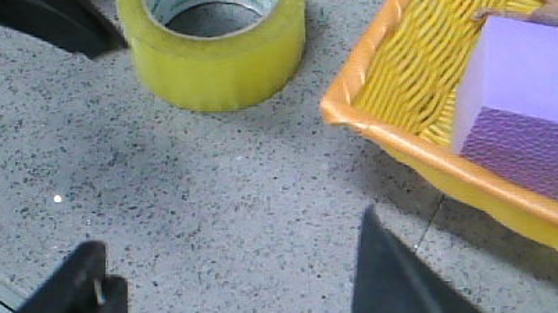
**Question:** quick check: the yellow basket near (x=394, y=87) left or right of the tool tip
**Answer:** right

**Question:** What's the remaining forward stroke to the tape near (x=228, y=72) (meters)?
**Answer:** 0.260 m

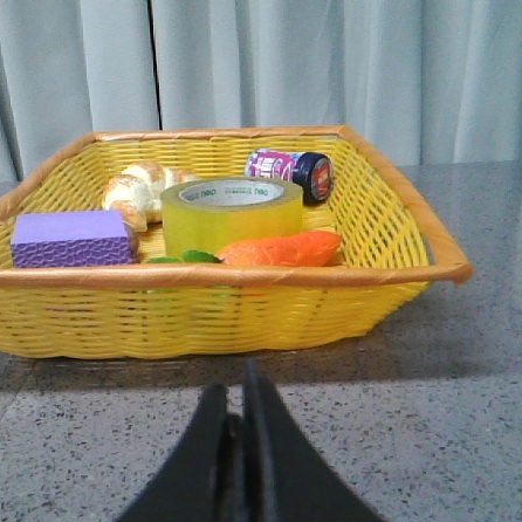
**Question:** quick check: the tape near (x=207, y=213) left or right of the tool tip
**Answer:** left

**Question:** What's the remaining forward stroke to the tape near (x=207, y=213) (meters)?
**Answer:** 0.288 m

